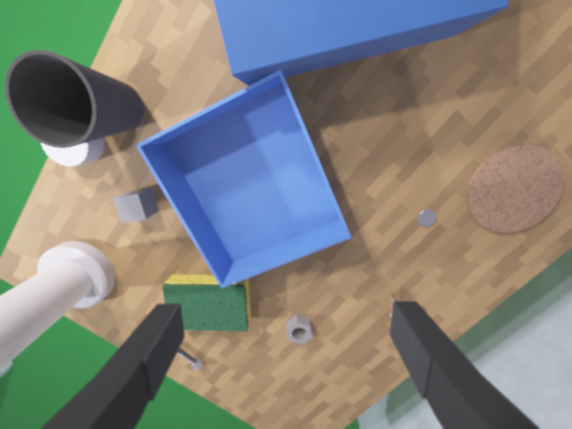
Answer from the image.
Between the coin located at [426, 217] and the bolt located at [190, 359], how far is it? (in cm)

37.4 cm

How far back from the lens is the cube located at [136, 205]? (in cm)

31.6 cm

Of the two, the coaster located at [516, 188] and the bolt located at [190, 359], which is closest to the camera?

the coaster

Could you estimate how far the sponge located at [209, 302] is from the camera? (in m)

0.355 m

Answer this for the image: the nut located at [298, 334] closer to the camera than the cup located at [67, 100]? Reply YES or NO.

NO

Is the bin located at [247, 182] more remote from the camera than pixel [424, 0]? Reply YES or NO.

YES

